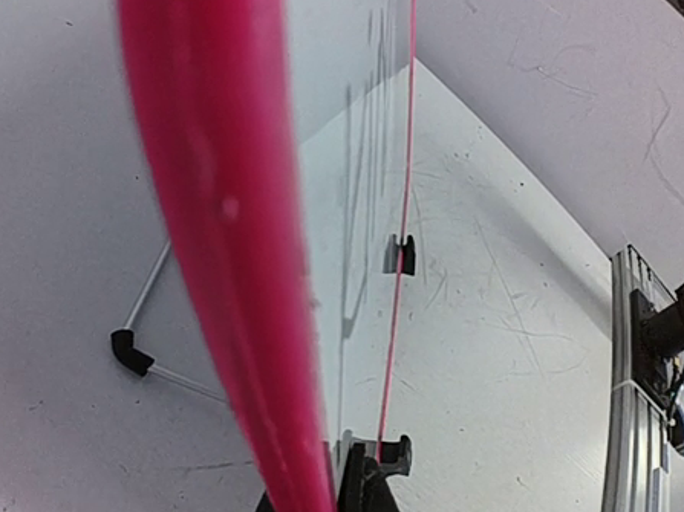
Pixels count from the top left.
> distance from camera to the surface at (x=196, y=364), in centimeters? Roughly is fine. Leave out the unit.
27
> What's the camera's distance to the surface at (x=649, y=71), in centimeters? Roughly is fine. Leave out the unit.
61
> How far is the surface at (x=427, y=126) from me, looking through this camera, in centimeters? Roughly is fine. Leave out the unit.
59
